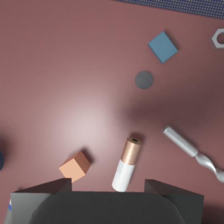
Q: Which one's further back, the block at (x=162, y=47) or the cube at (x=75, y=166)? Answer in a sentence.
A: The cube is more distant.
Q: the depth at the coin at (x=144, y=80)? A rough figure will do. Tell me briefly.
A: Somewhere near 0.22m.
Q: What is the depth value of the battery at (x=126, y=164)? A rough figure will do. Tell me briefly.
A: Estimated at 0.22m.
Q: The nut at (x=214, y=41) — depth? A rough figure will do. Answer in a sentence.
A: I'd say 0.19m.
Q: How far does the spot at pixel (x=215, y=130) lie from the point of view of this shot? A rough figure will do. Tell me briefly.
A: 0.22m.
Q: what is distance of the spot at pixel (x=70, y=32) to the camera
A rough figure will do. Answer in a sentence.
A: It's 0.23m away.
